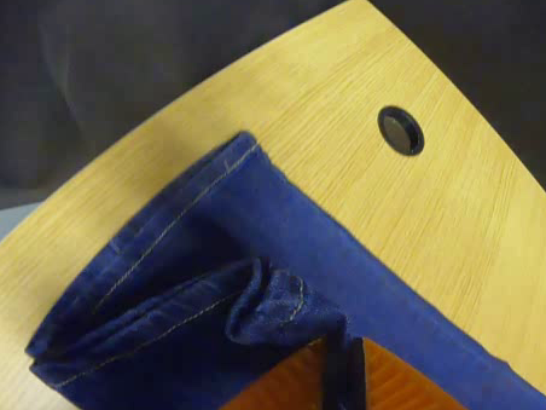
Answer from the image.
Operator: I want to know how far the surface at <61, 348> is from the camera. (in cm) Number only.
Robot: 17.5
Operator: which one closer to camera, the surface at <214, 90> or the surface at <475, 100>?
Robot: surface at <214, 90>
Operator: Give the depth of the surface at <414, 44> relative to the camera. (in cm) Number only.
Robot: 41.6
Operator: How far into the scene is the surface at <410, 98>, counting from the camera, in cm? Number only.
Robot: 38.6
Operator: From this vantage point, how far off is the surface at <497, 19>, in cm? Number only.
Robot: 30.9
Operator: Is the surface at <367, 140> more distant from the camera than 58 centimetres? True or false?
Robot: false
